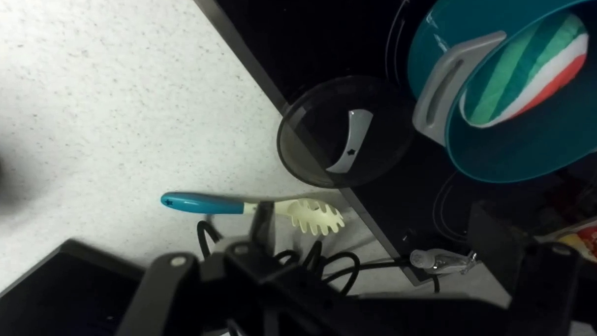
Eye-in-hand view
**does the camera sit more than 4.5 in from the cooktop @ (324, 28)
Reply YES or NO.**
YES

**does the camera sit more than 6 in from the translucent lid @ (333, 132)
Reply YES or NO.**
YES

**does the camera sit more than 3 in from the spot at (41, 25)
Reply YES or NO.**
YES

**does the camera sit more than 8 in from the spot at (38, 196)
Reply YES or NO.**
YES

